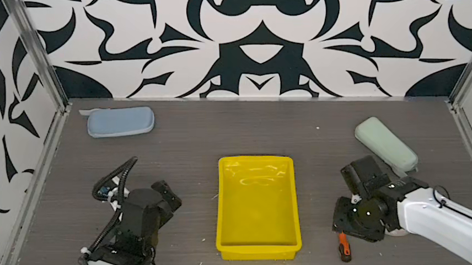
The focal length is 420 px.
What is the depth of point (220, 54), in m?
1.161
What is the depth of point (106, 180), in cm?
71.9
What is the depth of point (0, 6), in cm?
100.5
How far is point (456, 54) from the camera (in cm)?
115.3
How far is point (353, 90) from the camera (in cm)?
125.9
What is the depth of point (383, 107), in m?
1.266
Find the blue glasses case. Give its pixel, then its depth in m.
(119, 121), 1.146 m
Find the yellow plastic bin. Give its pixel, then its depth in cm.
(258, 217), 99.3 cm
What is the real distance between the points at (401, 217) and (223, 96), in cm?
75.4
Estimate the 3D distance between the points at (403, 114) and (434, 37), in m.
0.237
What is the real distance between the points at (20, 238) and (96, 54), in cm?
51.7
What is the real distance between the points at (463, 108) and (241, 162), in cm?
73.3
